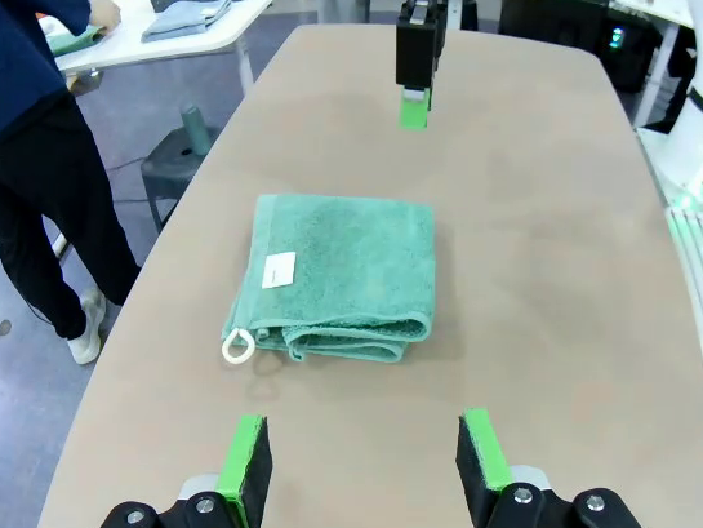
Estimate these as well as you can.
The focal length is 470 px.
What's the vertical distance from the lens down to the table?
14.1 inches

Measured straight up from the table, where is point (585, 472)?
0.0 inches

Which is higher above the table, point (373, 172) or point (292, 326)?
point (292, 326)

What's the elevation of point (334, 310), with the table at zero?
1.4 inches

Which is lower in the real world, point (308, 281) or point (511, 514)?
point (308, 281)

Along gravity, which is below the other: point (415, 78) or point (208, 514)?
point (415, 78)

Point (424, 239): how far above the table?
1.3 inches

